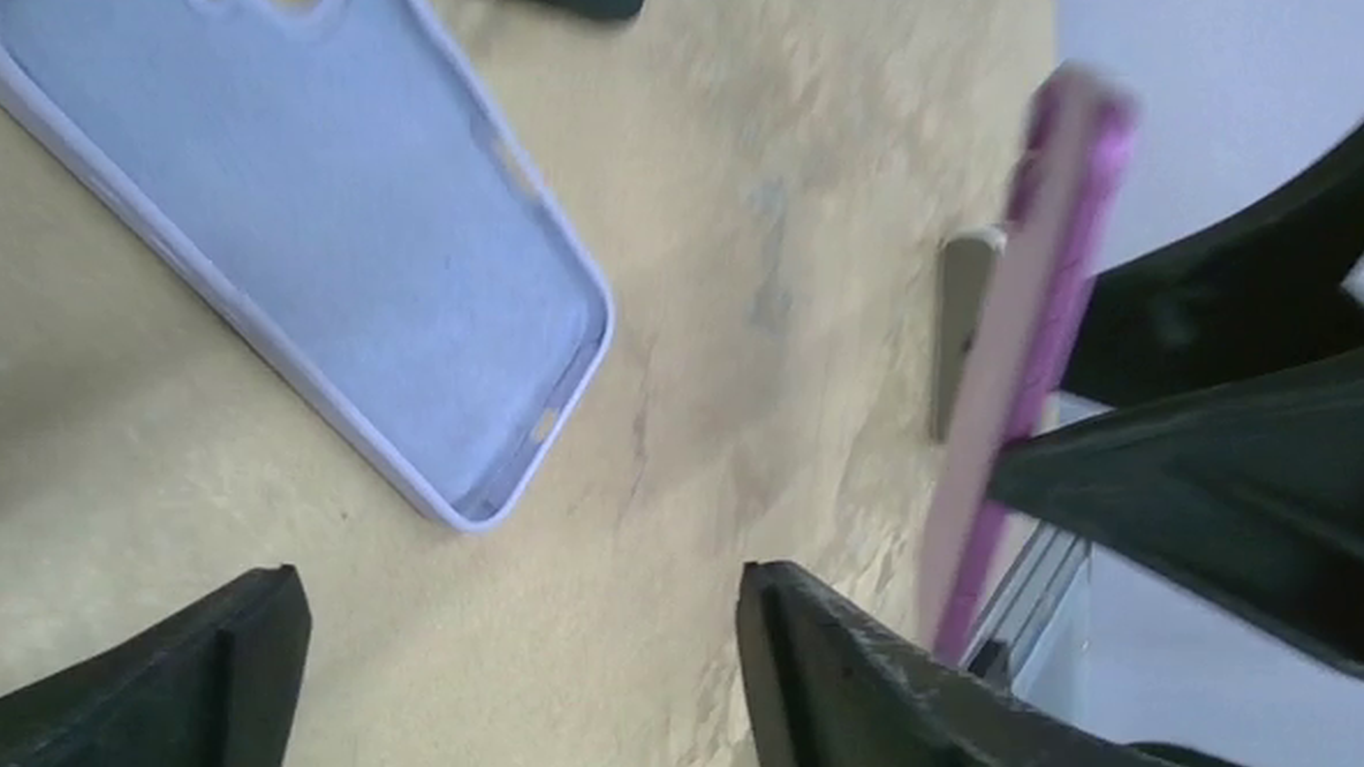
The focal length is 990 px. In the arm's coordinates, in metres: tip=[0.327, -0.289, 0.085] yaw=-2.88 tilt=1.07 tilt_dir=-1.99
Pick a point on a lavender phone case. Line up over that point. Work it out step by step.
Lavender phone case: pixel (286, 137)
Going straight down, the gripper lands at: (250, 520)
Error right in the image ≈ 0.007 m
Error up in the image ≈ 0.075 m
Image right, in the arm's axes = (cos(yaw), sin(yaw)) = (cos(-2.88), sin(-2.88)) = (-0.966, -0.259)
Image up, in the arm's axes = (-sin(yaw), cos(yaw)) = (0.259, -0.966)
Move = error right × image right + error up × image up = 0.007 × (-0.966, -0.259) + 0.075 × (0.259, -0.966) = (0.013, -0.074) m
New position = tip + move = (0.327, -0.289) + (0.013, -0.074) = (0.340, -0.363) m
Distance to move = √(0.013² + (-0.074)²) = 0.075 m
Already lined up (within 0.02 m)? 0.075 ≥ 0.02, so no
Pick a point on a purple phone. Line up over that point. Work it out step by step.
Purple phone: pixel (1067, 171)
Going straight down, the gripper lands at: (250, 520)
Error right in the image ≈ 0.101 m
Error up in the image ≈ 0.069 m
Image right, in the arm's axes = (cos(yaw), sin(yaw)) = (cos(-2.88), sin(-2.88)) = (-0.966, -0.259)
Image up, in the arm's axes = (-sin(yaw), cos(yaw)) = (0.259, -0.966)
Move = error right × image right + error up × image up = 0.101 × (-0.966, -0.259) + 0.069 × (0.259, -0.966) = (-0.080, -0.093) m
New position = tip + move = (0.327, -0.289) + (-0.080, -0.093) = (0.247, -0.382) m
Distance to move = √((-0.080)² + (-0.093)²) = 0.123 m
Already lined up (within 0.02 m)? 0.123 ≥ 0.02, so no
